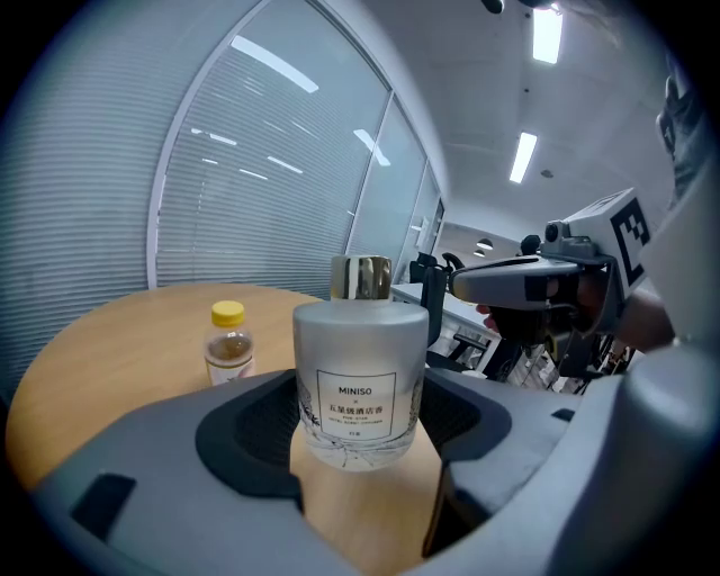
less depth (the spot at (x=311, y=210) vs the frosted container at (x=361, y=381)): the frosted container at (x=361, y=381)
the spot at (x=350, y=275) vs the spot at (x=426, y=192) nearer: the spot at (x=350, y=275)
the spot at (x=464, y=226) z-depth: 3.5m
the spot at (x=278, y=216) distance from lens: 0.7m
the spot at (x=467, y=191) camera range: 3.1m
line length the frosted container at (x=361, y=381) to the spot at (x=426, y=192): 2.7m
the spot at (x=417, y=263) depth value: 2.3m
